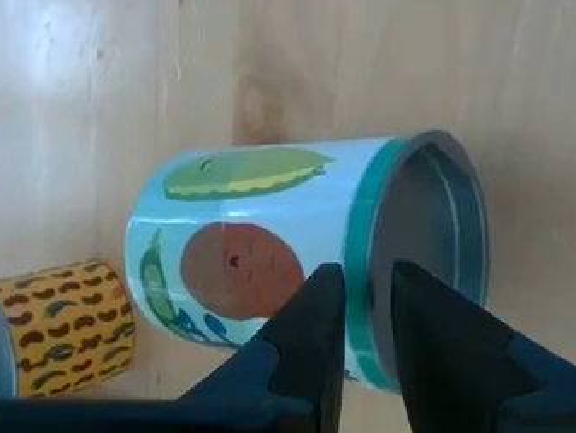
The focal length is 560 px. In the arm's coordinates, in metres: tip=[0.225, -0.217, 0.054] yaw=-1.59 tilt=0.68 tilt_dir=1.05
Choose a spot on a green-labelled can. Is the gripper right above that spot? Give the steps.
Green-labelled can: pixel (270, 262)
Going straight down, the gripper lands at: (360, 287)
Offset right in the image ≈ -0.023 m
Offset up in the image ≈ 0.003 m
Image right, in the arm's axes = (cos(yaw), sin(yaw)) = (cos(-1.59), sin(-1.59)) = (-0.019, -1.000)
Image up, in the arm's axes = (-sin(yaw), cos(yaw)) = (1.000, -0.019)
Move = offset right × image right + offset up × image up = -0.023 × (-0.019, -1.000) + 0.003 × (1.000, -0.019) = (0.003, 0.023) m
New position = tip + move = (0.225, -0.217) + (0.003, 0.023) = (0.228, -0.194) m
Distance to move = √(0.003² + 0.023²) = 0.023 m
Lined up (within 0.02 m)? 0.023 ≥ 0.02, so no
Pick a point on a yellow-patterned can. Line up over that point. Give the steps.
Yellow-patterned can: pixel (50, 331)
Going straight down, the gripper lands at: (360, 287)
Offset right in the image ≈ -0.176 m
Offset up in the image ≈ -0.047 m
Image right, in the arm's axes = (cos(yaw), sin(yaw)) = (cos(-1.59), sin(-1.59)) = (-0.019, -1.000)
Image up, in the arm's axes = (-sin(yaw), cos(yaw)) = (1.000, -0.019)
Move = offset right × image right + offset up × image up = -0.176 × (-0.019, -1.000) + (-0.047) × (1.000, -0.019) = (-0.044, 0.177) m
New position = tip + move = (0.225, -0.217) + (-0.044, 0.177) = (0.181, -0.040) m
Distance to move = √((-0.044)² + 0.177²) = 0.182 m
Lined up already (within 0.02 m)? 0.182 ≥ 0.02, so no
